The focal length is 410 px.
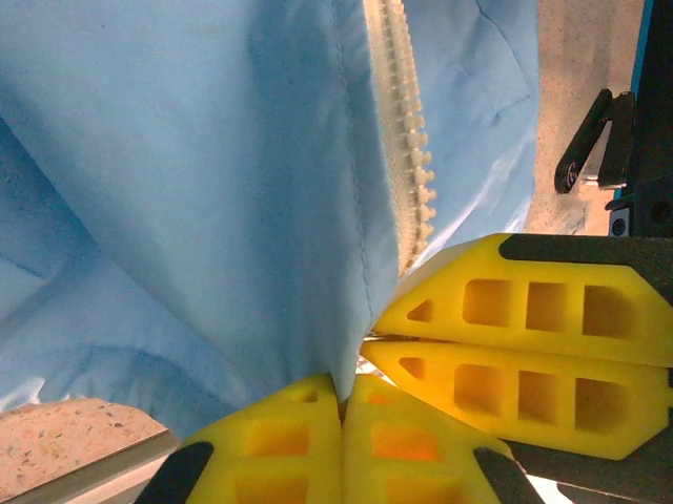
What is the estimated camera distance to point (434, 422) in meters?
0.071

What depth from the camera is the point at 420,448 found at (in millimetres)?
72

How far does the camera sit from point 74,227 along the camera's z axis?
0.160 m

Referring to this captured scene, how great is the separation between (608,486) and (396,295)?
0.183 ft

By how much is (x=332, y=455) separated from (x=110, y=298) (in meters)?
0.145

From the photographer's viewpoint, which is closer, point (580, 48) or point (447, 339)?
point (447, 339)

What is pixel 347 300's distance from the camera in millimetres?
92

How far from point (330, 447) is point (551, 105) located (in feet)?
1.538

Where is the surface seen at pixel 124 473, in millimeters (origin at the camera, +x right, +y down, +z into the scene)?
(-105, 110, 200)

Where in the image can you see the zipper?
(408, 146)

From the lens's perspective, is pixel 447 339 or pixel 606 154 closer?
pixel 447 339

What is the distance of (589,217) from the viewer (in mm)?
550

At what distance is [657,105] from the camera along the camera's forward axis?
0.620m

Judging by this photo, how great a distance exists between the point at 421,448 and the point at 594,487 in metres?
0.039

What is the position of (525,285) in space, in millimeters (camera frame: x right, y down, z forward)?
(40, 7, 86)

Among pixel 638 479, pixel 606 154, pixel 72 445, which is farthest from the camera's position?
pixel 606 154

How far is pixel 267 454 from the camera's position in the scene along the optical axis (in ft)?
0.239

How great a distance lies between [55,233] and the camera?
15.7 centimetres
